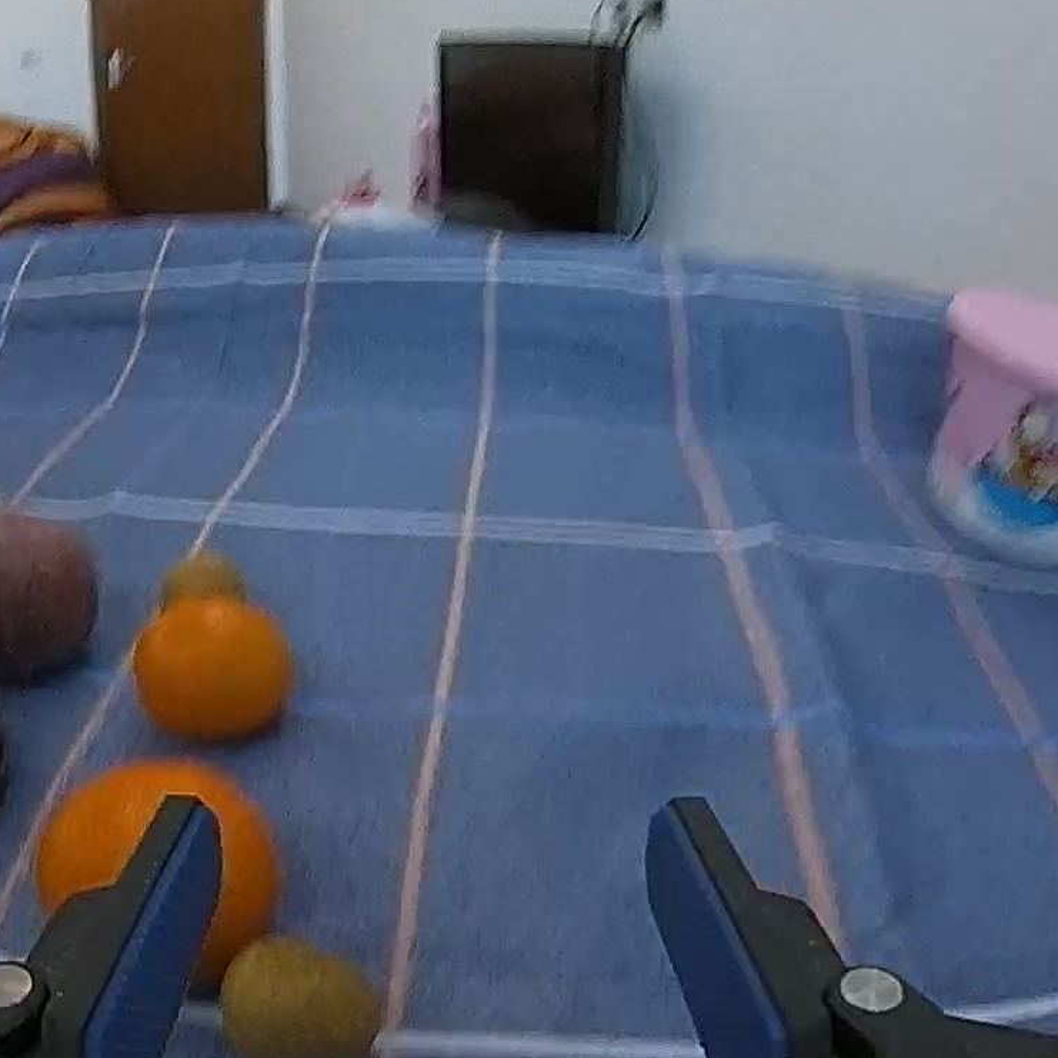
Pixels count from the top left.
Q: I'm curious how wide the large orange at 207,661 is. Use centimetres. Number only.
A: 3.9
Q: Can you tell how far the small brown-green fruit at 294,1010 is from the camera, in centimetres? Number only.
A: 13.1
